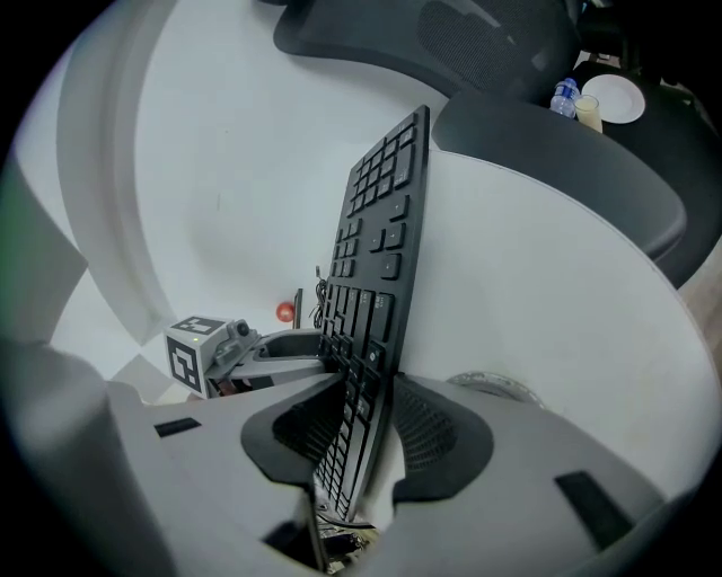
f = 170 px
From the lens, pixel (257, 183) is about 0.352 m away.
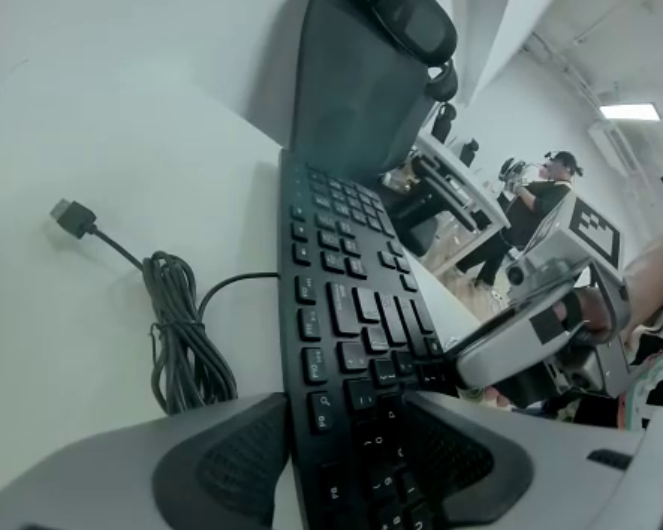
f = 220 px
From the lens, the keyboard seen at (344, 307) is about 0.126 m away.
